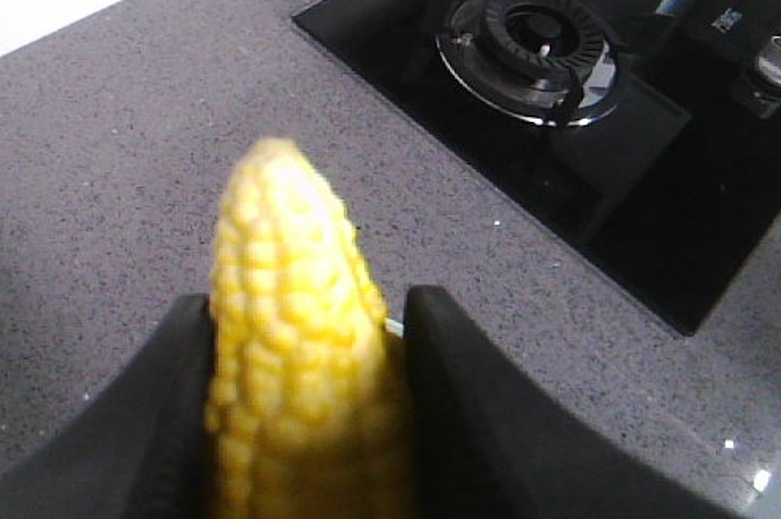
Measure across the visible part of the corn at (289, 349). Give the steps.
True span ≈ 2.4 cm
Edges: (216, 349), (401, 349)
Span in the image = 401 - 216 = 185 px
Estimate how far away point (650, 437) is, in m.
0.510
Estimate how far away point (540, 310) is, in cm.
55.7
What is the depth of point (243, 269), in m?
0.101
